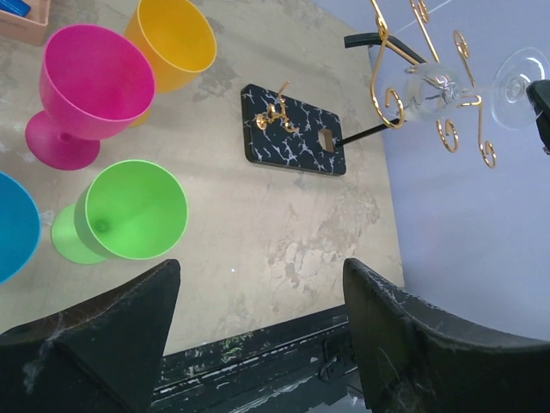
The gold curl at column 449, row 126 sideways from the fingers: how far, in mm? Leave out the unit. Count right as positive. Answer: 240
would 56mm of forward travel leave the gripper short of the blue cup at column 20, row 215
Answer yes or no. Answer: yes
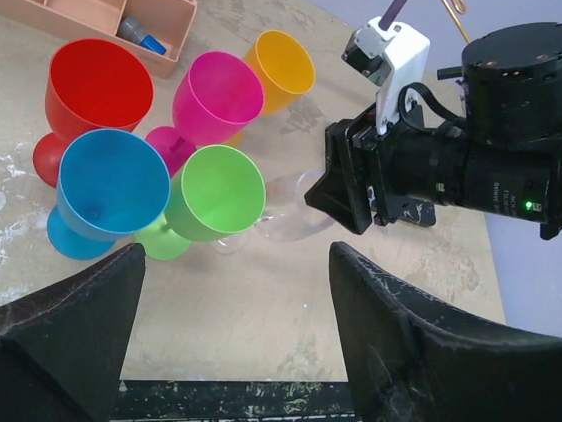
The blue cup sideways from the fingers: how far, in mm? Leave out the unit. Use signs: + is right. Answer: -123
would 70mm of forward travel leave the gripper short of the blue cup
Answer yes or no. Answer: yes
